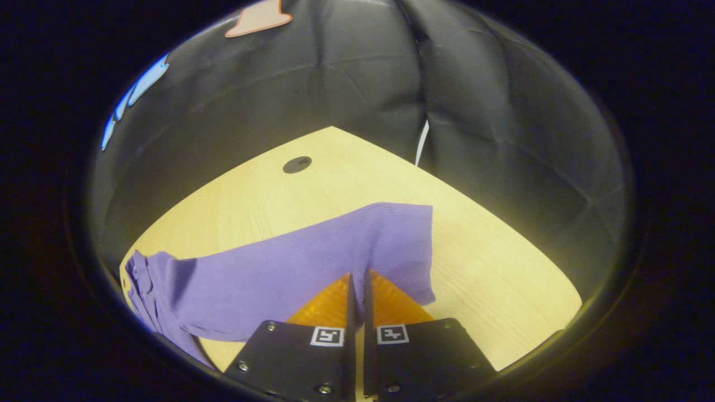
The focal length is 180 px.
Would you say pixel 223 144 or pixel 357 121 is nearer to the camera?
pixel 223 144

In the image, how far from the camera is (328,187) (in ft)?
0.994

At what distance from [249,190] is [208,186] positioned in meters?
0.249

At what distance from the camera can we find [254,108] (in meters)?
0.367

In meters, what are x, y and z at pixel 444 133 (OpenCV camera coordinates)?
(0.293, -0.280, 0.518)

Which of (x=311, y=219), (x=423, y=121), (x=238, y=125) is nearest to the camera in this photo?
(x=311, y=219)

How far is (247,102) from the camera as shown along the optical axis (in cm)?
34.2

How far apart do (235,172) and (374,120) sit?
478mm

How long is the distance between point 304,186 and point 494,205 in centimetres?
60.3

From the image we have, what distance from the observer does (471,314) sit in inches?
4.83

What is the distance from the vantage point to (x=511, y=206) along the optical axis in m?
0.448

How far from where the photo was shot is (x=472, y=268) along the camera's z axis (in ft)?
0.529

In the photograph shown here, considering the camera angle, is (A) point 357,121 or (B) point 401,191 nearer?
(B) point 401,191

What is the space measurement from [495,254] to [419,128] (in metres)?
0.612

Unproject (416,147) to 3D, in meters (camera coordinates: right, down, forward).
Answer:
(0.241, -0.272, 0.684)

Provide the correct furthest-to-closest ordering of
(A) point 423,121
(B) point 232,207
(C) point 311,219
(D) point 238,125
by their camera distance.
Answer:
1. (A) point 423,121
2. (D) point 238,125
3. (B) point 232,207
4. (C) point 311,219

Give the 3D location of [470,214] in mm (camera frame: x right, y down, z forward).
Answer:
(156, 14, 217)

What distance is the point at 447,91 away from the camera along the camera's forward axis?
0.400 meters

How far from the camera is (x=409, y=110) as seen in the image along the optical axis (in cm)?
54.0

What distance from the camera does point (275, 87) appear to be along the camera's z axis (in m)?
0.348

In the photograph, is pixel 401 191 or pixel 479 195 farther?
pixel 479 195

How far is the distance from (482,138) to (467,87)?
0.613 ft

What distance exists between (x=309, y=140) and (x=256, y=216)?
0.295 meters
